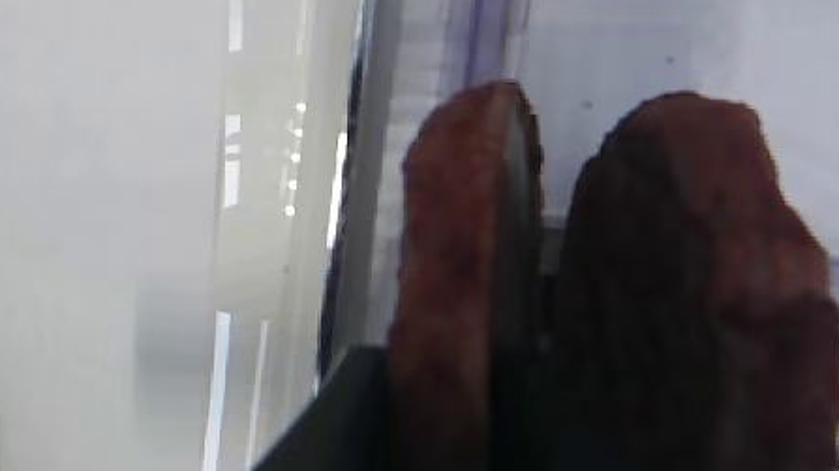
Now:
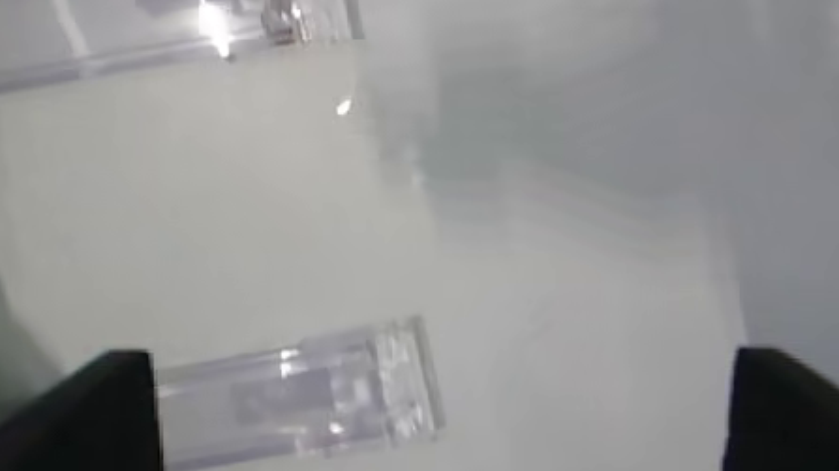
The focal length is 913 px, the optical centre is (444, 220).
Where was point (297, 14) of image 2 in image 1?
out of view
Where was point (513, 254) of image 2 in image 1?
out of view
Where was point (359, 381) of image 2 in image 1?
out of view
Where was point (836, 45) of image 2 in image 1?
out of view
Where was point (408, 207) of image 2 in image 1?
out of view
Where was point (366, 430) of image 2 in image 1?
out of view
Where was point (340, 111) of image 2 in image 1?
out of view
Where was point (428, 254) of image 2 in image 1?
out of view
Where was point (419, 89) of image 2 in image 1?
out of view
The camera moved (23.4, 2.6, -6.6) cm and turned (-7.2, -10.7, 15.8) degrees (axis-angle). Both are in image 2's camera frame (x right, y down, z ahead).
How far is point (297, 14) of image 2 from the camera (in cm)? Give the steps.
In image 1: out of view, so can't triangulate
Depth ≈ 25.5 cm
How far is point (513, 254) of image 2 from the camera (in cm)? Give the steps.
In image 1: out of view, so can't triangulate
Depth ≈ 27.1 cm
